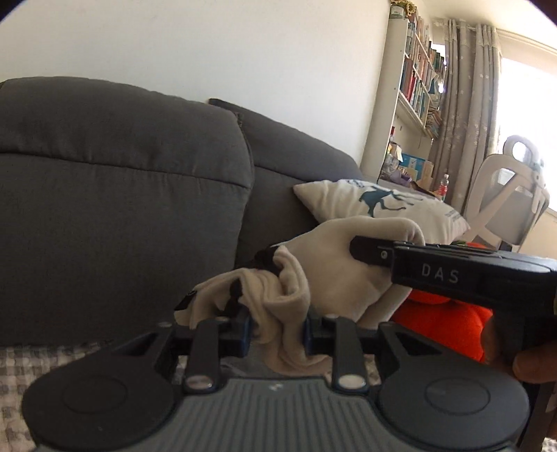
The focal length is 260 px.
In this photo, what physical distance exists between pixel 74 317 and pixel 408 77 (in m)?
1.72

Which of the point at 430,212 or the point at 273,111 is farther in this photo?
the point at 273,111

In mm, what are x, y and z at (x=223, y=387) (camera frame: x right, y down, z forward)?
(-13, 37, 60)

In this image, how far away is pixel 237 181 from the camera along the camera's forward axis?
18.56 inches

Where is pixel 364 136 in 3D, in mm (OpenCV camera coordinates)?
(471, -569, 1221)

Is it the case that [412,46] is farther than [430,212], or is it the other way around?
[412,46]

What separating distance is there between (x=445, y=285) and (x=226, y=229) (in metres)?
0.40

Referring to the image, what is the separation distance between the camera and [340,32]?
0.81 m

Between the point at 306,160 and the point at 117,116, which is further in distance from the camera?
the point at 306,160

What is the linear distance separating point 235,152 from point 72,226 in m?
0.32

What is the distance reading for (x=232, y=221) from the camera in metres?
0.47

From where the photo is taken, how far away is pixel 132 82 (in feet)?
1.48

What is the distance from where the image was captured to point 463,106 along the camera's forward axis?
1.45 metres

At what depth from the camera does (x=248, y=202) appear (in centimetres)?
54.3

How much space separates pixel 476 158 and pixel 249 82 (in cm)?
176.6

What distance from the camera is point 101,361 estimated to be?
0.06 metres

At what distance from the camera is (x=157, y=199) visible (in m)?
0.36
